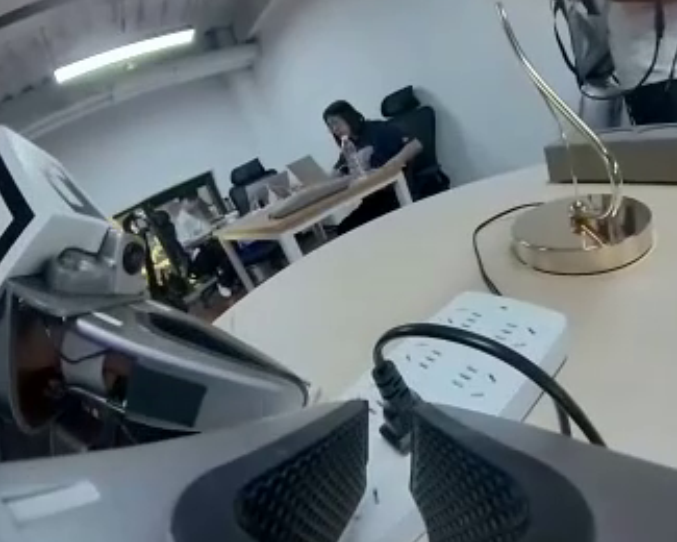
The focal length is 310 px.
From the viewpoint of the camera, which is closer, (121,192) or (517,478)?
(517,478)

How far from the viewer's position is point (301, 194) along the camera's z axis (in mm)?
1229

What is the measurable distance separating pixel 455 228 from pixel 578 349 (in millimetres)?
296

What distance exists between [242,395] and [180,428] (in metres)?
0.029

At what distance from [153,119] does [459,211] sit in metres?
3.711

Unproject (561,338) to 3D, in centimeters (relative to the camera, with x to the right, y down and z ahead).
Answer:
(13.4, 4.3, 16.0)

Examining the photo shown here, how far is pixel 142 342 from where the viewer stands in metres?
0.116

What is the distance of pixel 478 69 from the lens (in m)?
1.404

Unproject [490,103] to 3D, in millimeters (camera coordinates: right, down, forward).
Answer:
(805, -926, 1454)

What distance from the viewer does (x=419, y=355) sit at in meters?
0.201

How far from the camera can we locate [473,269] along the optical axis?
0.315m

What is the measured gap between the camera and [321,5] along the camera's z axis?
1.948 metres

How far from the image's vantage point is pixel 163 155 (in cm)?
318.9

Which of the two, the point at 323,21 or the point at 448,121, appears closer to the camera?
the point at 448,121

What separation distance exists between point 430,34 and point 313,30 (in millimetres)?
1123

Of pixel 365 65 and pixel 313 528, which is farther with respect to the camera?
pixel 365 65

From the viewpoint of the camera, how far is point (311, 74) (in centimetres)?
242.6
